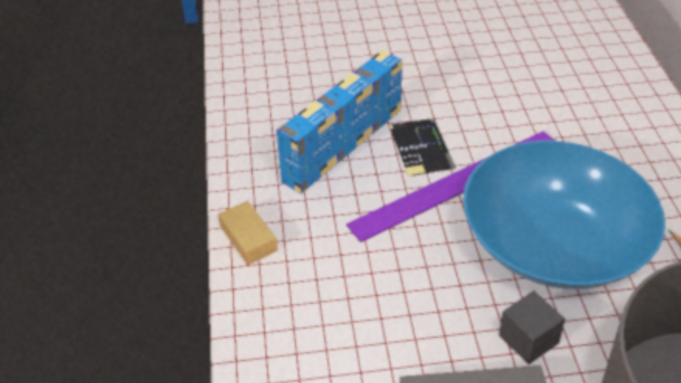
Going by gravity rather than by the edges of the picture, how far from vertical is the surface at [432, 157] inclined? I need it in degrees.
90

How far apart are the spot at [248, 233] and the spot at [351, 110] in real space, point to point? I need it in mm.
174

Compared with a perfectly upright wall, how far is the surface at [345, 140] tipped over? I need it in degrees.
0

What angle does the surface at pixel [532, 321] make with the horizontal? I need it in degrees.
0

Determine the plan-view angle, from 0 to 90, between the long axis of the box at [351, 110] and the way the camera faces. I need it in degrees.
41

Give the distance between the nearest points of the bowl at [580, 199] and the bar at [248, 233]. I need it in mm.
183

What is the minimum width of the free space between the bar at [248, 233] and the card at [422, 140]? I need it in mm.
169

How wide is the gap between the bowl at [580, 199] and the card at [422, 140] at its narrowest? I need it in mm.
63

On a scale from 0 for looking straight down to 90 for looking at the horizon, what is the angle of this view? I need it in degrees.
44

